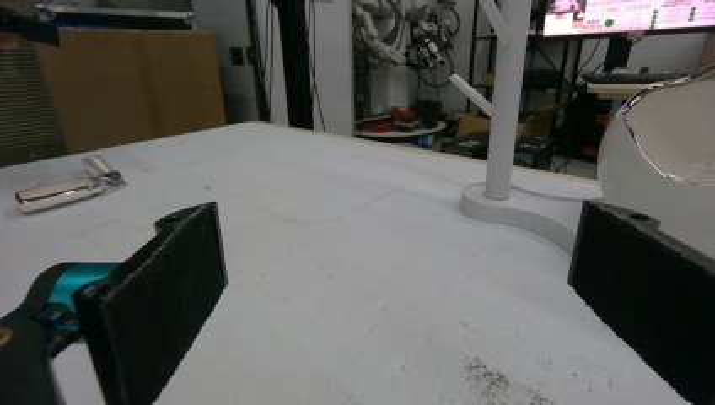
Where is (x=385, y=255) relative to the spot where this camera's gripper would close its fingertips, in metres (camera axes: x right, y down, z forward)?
(0.011, 0.030, 0.141)

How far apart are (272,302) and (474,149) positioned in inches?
59.66

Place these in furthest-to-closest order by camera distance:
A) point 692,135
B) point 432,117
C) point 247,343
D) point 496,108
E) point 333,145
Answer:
point 432,117 → point 333,145 → point 496,108 → point 692,135 → point 247,343

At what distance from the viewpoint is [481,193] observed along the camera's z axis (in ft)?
1.039

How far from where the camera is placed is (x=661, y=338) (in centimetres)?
7.0

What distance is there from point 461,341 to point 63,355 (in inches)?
7.65

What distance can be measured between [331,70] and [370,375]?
7.637ft

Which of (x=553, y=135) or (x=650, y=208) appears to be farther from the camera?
(x=553, y=135)

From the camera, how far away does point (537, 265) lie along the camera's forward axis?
0.770 ft

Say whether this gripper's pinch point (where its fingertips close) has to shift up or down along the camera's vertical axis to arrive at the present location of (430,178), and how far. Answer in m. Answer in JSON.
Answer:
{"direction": "up", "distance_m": 0.032}

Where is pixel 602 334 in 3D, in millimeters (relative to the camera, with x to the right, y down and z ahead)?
(120, 65, 177)

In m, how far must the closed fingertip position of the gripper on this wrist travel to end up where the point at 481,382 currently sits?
0.093

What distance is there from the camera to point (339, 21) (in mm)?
2254

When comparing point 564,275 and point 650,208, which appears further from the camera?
point 564,275

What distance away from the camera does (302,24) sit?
1401 millimetres

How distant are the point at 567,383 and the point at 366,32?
2.932m

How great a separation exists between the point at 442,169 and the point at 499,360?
11.05 inches

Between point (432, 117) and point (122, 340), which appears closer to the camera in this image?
point (122, 340)

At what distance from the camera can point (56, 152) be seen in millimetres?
2041

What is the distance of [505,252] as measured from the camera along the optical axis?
250 millimetres

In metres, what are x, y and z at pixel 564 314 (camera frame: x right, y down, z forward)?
(0.109, 0.059, 0.191)

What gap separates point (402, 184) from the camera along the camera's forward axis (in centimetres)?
38.0

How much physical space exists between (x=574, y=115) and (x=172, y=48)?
2382 mm

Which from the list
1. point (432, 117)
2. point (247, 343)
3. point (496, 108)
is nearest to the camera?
point (247, 343)

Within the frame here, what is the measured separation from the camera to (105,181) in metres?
0.405

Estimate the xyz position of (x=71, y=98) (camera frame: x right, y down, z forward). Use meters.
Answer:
(-1.245, -0.451, 1.587)

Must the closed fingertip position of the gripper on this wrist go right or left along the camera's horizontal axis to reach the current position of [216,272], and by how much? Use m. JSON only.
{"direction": "left", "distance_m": 0.042}
